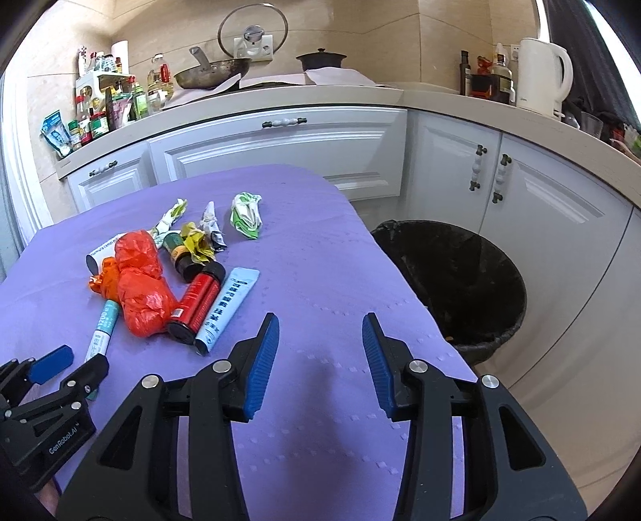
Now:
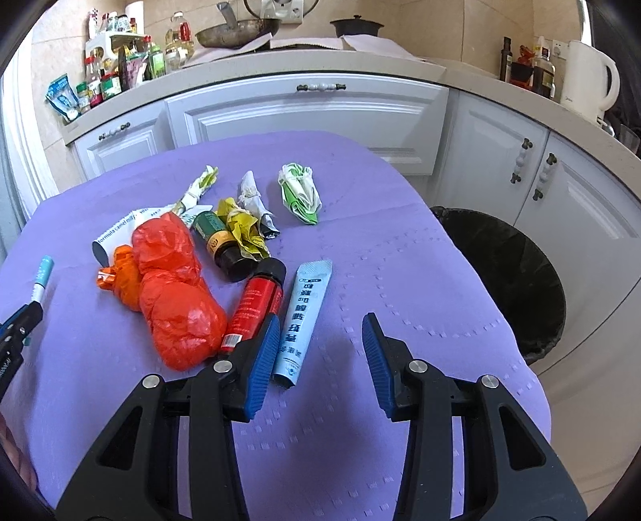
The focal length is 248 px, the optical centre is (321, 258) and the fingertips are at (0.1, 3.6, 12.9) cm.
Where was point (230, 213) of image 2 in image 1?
[189, 233]
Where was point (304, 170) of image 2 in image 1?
[252, 197]
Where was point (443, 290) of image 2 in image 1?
[352, 280]
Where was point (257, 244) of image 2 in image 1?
[206, 254]
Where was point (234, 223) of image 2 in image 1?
[190, 239]
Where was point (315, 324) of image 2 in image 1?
[237, 309]
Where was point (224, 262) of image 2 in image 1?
[180, 268]
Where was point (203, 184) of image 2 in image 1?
[174, 214]
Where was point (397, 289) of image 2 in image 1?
[309, 281]
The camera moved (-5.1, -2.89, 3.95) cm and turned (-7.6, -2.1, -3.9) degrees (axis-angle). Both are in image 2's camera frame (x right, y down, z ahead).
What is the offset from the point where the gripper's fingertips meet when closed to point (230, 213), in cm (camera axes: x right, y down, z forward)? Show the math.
Same point in image 1: (189, 233)
Lens distortion: too large to triangulate
Depth by eye ≈ 18.4 cm
Right of the camera ≈ -7.2 cm
Down from the camera ≈ -3.6 cm
From the fingertips = (right, down, depth) − fingertips = (-7.2, -3.6, 18.4) − (0.1, 3.6, 12.9) = (-7.3, -7.2, 5.5) cm
If I closed now, would that point be between the fingertips? no
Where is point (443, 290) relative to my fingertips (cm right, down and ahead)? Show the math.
Same point in image 1: (352, 280)
Lens distortion: too large to triangulate
Depth by eye ≈ 15.2 cm
Right of the camera ≈ 8.3 cm
Down from the camera ≈ 2.2 cm
From the fingertips = (right, down, depth) − fingertips = (8.3, 2.2, 15.2) − (0.1, 3.6, 12.9) = (8.2, -1.4, 2.3) cm
If I closed now, would that point be between the fingertips? no
